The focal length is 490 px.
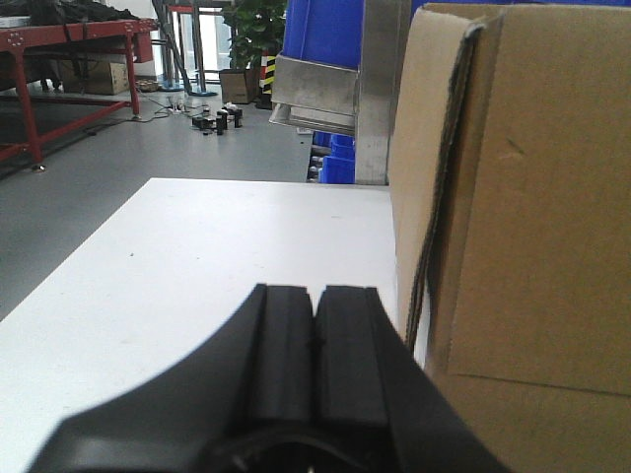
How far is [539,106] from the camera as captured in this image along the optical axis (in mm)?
157

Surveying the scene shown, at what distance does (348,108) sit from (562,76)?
25.78 inches

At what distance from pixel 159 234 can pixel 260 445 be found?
1.877 feet

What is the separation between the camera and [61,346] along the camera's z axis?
407mm

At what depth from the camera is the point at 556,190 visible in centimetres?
16.6

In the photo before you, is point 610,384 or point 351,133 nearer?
point 610,384

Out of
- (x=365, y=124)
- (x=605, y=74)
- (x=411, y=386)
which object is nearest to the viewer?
(x=411, y=386)

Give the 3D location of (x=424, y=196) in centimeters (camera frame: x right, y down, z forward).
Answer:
(5.1, -0.7, 20.6)

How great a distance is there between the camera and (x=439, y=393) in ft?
0.26

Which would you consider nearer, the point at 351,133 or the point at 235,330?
the point at 235,330

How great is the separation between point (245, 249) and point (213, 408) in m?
0.51

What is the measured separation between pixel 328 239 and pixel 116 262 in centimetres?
24.5

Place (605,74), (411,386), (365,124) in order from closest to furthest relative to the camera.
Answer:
(411,386)
(605,74)
(365,124)

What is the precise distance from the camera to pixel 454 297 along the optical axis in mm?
191

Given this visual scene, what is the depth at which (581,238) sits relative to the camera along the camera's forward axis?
0.17 meters

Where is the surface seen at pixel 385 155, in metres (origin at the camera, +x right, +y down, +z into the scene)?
(0.126, -0.091, 0.763)

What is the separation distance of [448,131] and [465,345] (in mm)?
88

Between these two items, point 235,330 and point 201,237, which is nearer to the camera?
point 235,330

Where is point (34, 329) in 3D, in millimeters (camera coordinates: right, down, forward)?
(-235, 101, 426)

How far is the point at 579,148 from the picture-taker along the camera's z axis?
0.525 ft

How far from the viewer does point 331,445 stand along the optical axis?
72 mm

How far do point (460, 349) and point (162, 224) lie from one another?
20.00 inches

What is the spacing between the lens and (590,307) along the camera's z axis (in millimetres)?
183
